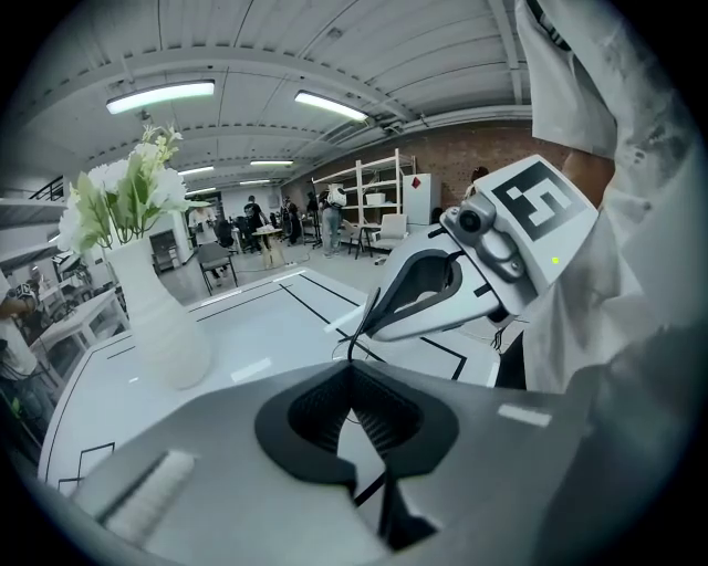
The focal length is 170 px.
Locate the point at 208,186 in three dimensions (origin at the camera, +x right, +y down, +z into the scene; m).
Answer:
(-4.802, -3.169, 4.258)

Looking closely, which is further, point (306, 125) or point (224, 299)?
point (306, 125)

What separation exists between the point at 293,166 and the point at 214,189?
115.36 inches

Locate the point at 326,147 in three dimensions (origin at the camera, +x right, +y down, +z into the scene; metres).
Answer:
(-0.620, -3.790, 4.061)

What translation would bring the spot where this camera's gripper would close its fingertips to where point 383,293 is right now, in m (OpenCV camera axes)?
(0.021, -0.040, 0.028)

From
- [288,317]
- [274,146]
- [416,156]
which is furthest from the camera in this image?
[274,146]

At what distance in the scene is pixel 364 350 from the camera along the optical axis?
0.780 feet

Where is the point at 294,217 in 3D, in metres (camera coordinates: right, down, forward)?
(-1.689, -1.930, 4.936)

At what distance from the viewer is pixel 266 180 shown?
496.6 centimetres

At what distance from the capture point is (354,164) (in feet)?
13.384

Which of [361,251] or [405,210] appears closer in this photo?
[405,210]

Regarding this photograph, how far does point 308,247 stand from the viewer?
479.0 centimetres

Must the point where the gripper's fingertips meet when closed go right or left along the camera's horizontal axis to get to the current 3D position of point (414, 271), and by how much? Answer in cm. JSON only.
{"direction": "right", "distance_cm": 5.4}

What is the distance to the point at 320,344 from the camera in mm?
254

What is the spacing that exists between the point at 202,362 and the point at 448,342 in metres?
0.375

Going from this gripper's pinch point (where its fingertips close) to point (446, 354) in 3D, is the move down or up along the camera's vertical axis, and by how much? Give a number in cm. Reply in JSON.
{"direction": "down", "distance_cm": 5.8}

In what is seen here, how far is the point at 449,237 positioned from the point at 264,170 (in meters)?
6.640

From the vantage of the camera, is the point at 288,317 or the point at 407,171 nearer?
the point at 288,317

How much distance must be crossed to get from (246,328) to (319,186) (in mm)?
5559

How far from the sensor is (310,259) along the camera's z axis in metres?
3.650

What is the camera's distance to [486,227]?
0.322 ft

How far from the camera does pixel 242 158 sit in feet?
12.211

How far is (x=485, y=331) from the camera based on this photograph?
46.50 inches

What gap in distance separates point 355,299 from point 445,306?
270 millimetres

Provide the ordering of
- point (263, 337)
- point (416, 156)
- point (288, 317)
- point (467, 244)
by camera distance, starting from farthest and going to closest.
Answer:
1. point (416, 156)
2. point (288, 317)
3. point (263, 337)
4. point (467, 244)

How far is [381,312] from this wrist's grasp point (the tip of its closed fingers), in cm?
4.1
